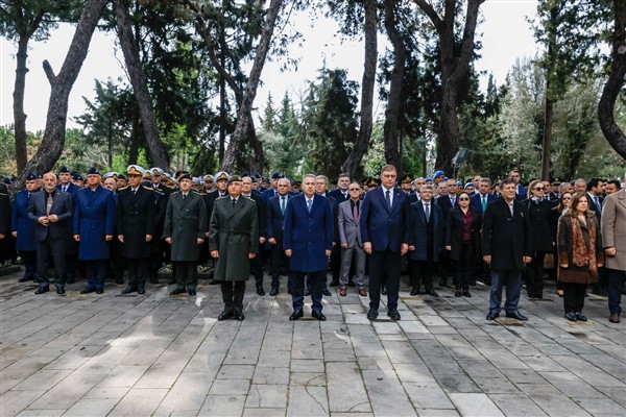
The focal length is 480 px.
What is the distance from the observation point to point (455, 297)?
27.7 ft

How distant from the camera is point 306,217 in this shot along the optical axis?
687 cm

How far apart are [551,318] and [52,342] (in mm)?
6656

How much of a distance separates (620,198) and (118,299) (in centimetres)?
788

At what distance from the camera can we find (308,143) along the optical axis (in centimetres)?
3769

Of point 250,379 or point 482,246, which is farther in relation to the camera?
point 482,246

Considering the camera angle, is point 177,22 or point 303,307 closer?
point 303,307

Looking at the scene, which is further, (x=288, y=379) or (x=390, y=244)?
(x=390, y=244)

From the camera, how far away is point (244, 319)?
6734 mm

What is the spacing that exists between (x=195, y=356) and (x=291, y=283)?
2031 millimetres

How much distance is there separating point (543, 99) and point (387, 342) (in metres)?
35.6

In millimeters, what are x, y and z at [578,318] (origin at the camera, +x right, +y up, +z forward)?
(3816, -1582, 6926)

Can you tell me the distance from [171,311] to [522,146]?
3406 centimetres

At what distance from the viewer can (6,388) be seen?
423 cm

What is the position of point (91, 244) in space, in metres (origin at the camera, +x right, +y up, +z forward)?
(-3.81, -0.62, 8.29)

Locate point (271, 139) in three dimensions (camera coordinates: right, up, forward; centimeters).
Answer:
(-431, 725, 5038)

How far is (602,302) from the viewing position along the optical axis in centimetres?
826

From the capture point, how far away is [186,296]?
821cm

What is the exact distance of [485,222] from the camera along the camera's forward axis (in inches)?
276

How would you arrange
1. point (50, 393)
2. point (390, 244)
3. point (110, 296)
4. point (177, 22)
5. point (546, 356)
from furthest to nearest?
point (177, 22) → point (110, 296) → point (390, 244) → point (546, 356) → point (50, 393)

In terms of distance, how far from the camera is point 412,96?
2352 centimetres

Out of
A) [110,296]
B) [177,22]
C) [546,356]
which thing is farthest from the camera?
[177,22]

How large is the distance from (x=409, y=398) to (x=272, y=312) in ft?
11.4
